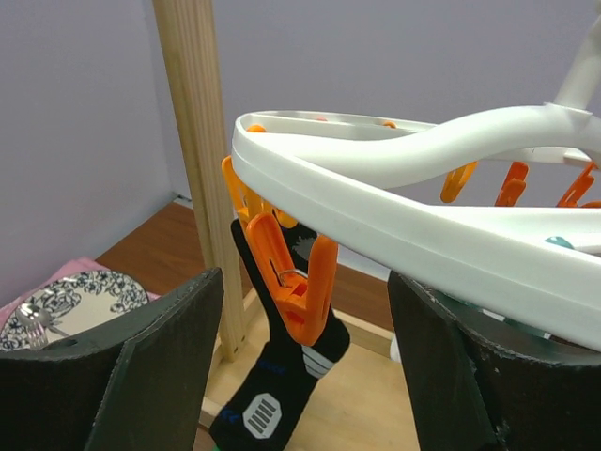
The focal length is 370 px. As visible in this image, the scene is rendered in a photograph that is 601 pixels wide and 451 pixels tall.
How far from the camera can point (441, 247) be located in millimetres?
96

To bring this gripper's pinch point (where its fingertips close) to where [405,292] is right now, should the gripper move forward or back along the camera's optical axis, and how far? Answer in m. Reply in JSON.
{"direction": "back", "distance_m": 0.026}

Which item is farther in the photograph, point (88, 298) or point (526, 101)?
point (88, 298)

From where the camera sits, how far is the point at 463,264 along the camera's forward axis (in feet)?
0.308

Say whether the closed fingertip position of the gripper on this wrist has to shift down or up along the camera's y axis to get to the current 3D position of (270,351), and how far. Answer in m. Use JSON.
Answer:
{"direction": "down", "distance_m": 0.131}

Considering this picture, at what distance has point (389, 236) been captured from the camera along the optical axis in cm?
10.3

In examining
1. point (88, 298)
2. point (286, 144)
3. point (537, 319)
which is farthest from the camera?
point (88, 298)

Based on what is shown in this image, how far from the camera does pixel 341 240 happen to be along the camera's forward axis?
0.370 ft

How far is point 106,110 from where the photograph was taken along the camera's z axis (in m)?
0.689

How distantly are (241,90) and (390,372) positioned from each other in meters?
0.564

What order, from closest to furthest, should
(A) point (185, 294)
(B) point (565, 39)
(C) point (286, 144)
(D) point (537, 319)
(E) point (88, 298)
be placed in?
1. (D) point (537, 319)
2. (A) point (185, 294)
3. (C) point (286, 144)
4. (B) point (565, 39)
5. (E) point (88, 298)

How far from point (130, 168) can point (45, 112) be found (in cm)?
21.5

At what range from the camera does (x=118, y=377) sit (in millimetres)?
68

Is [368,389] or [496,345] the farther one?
[368,389]

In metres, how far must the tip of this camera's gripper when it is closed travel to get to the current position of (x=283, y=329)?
0.286

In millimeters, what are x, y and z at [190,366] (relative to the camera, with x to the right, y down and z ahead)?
(-34, 40, 107)

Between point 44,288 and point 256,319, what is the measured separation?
1.232 ft

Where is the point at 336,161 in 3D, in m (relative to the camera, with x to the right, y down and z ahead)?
(0.011, -0.027, 0.144)

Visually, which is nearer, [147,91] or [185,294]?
[185,294]

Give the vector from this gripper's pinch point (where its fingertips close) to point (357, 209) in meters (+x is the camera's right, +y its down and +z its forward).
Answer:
(0.016, -0.024, -0.043)

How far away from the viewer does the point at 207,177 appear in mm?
344

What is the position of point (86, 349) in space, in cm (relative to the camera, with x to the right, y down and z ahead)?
(-4.1, 2.2, 6.8)

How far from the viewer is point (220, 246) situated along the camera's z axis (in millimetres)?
412

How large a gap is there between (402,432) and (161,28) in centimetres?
56.2

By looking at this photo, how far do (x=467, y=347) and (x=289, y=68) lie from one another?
63.0cm

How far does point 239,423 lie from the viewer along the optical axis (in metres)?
0.445

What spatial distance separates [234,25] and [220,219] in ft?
1.349
